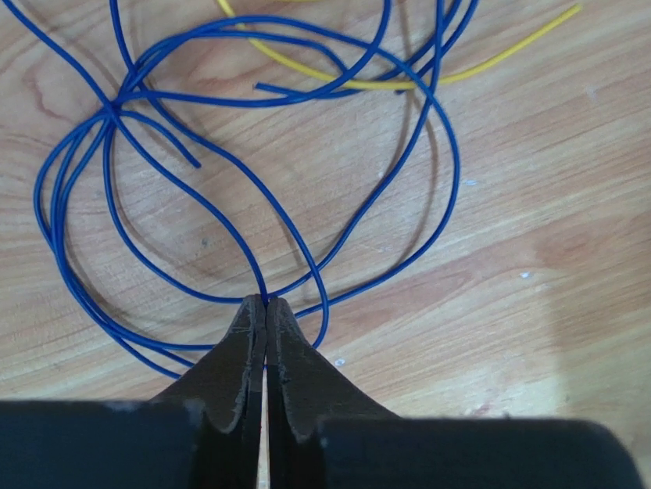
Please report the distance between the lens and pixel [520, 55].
5.9 in

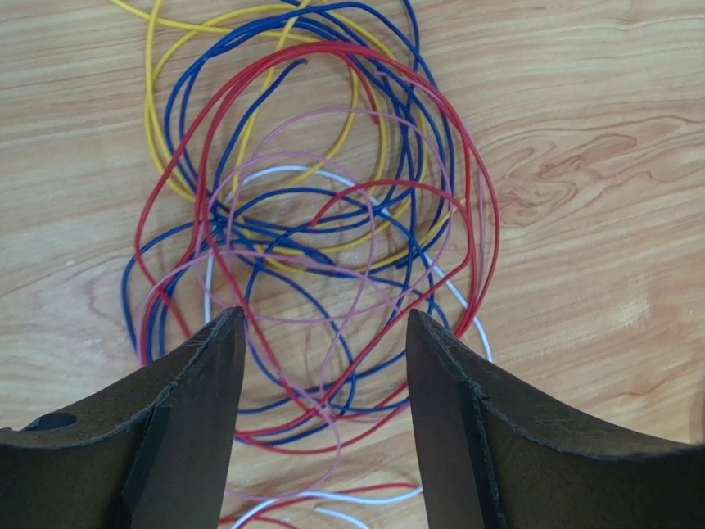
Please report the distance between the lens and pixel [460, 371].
3.9 in

